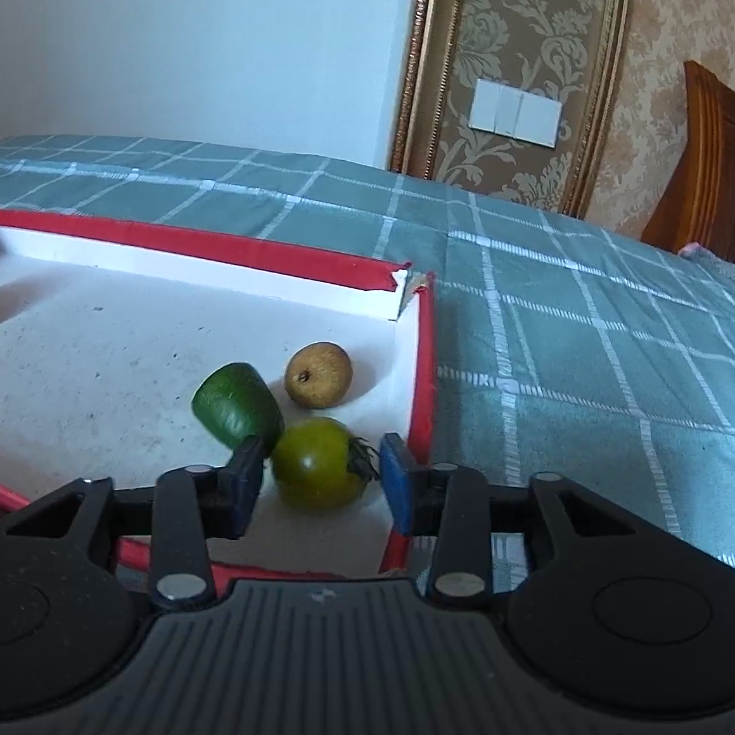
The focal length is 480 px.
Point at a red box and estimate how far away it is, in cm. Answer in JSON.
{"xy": [199, 244], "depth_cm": 27.6}
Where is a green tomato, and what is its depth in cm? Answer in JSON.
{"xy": [317, 466], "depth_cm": 13.6}
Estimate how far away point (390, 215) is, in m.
0.434
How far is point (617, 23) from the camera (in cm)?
60.9
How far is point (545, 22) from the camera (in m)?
0.620
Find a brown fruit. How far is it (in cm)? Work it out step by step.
Position in the image: (318, 374)
Edge pixels: (284, 375), (352, 375)
Size in the image = 352 - 284 = 68 px
True size ≈ 2.9 cm
Depth = focal length · true size / size in the image = 480 · 2.9 / 68 = 20.5 cm
